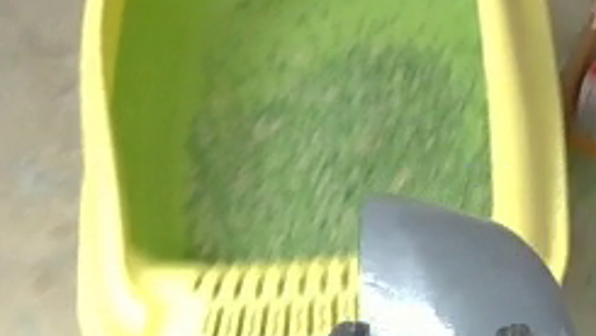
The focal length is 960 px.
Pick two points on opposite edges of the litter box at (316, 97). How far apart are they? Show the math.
Physical size ≈ 26.7 cm
Edge pixels: (84, 123), (555, 71)
Size in the image = √((555 − 84)² + (123 − 71)²) = 474 px
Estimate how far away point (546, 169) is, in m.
0.521
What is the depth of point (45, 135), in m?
0.702
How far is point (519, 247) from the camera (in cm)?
17.7
